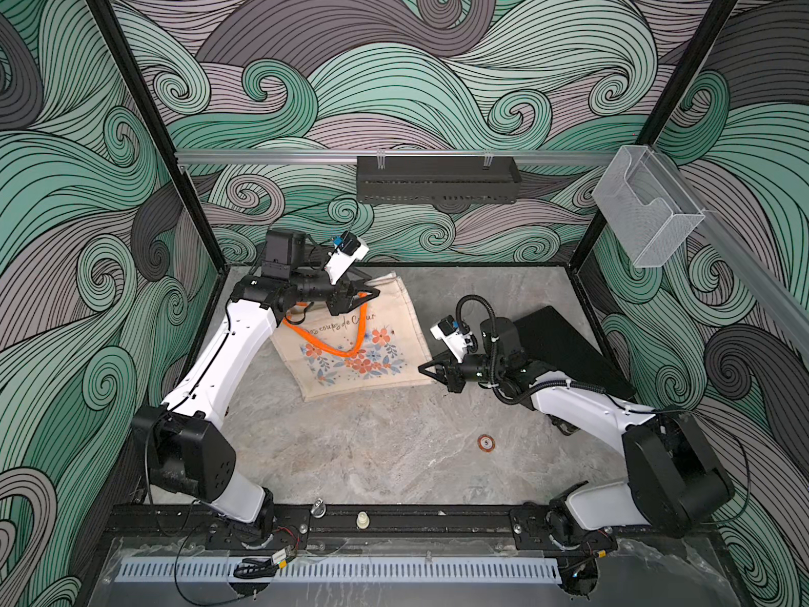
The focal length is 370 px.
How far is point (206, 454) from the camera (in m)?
0.42
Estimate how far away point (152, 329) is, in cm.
91.9
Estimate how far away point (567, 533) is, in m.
0.65
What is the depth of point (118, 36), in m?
0.76
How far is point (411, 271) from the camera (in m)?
1.22
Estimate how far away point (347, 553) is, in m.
0.72
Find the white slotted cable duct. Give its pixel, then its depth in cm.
(278, 569), 70.8 cm
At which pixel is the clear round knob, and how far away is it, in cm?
(319, 510), 75.1 cm
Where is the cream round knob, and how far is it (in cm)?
(363, 521), 72.6 cm
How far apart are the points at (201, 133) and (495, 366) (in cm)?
89.2
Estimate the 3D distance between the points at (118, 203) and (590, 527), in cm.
108.9
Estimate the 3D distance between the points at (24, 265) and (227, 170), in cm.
54.6
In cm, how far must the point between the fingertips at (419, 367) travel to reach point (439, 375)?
5.0
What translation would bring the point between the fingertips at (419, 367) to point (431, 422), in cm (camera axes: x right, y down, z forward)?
3.8, 14.6, 7.1
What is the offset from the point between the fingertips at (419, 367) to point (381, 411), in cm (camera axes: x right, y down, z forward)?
-8.4, 12.7, 9.2
